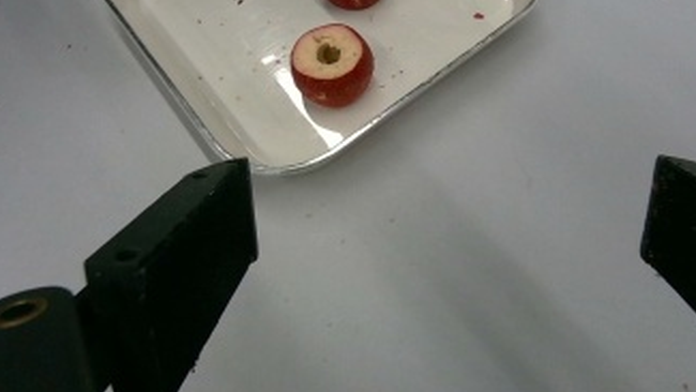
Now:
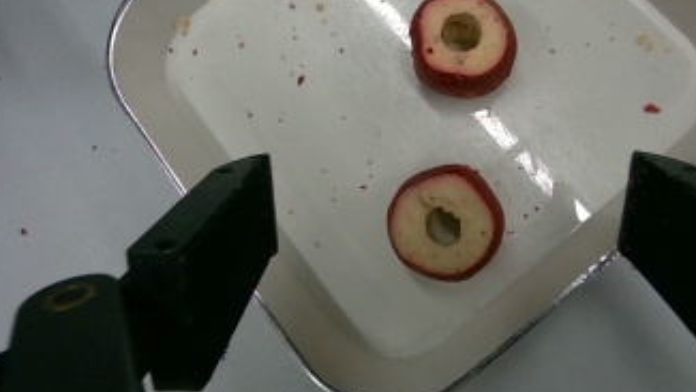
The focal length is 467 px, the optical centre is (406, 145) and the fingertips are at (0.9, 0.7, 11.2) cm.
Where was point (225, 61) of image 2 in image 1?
out of view
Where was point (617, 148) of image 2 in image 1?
[456, 38]
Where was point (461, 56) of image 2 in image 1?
out of view
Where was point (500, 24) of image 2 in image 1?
out of view
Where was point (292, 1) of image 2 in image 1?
out of view
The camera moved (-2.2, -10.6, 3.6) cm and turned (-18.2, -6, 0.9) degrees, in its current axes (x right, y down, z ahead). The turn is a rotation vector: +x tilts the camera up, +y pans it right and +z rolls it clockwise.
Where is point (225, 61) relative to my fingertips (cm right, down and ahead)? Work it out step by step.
Same point in image 1: out of view, so can't triangulate
Estimated depth ~ 15.4 cm
Right of the camera = (x - centre x) * depth / focal length = (225 - 406) * 15.4 / 467 = -6.0 cm
Down from the camera = (y - centre y) * depth / focal length = (61 - 145) * 15.4 / 467 = -2.8 cm
Offset = (right, down, depth) - fingertips = (-6.0, -2.8, 15.4) - (0.9, 0.7, 11.2) = (-6.9, -3.5, 4.2) cm
Between the fingers? no
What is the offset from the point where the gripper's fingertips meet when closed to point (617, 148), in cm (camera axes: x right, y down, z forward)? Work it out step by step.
Same point in image 1: (456, 38)
Lens distortion: small
Without the rotation = (456, 38) rotated by (18.2, 6, -0.9) degrees = (514, -142)
Parallax in y = -142 - 148 = -290 px
Pixels from centre = -142 - 145 = -287 px
Depth = (focal length * move down - pixels from centre * move ahead) / parallax = (467 * (-10.6) - (-287) * 3.6) / (-290) = (-4950.2 - (-1033.2)) / (-290) = -3917 / (-290) = 13.5 cm
Right of the camera = (x - centre x) * depth / focal length = (617 - 406) * 13.5 / 467 = 6.1 cm
Down from the camera = (y - centre y) * depth / focal length = (148 - 145) * 13.5 / 467 = 0.1 cm
Offset = (right, down, depth) - fingertips = (6.1, 0.1, 13.5) - (0.9, 0.7, 11.2) = (5.2, -0.6, 2.3) cm
Between the fingers? no
